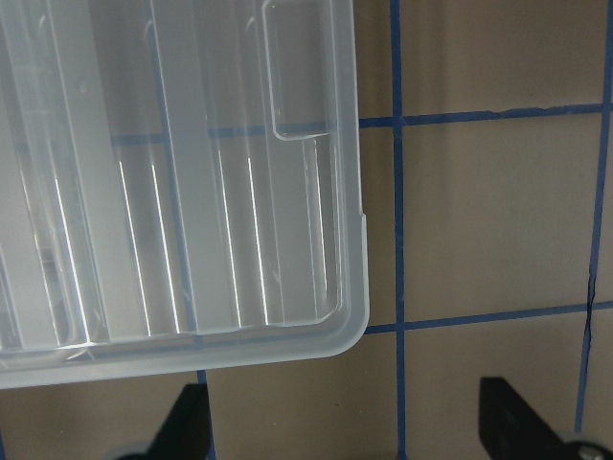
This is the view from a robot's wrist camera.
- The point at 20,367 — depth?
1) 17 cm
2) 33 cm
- 2
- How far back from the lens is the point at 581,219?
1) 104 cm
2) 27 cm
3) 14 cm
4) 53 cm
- 4
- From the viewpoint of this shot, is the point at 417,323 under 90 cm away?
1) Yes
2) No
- 1
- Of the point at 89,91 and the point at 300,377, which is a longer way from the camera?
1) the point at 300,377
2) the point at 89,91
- 1
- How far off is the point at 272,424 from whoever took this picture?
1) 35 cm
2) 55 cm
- 2
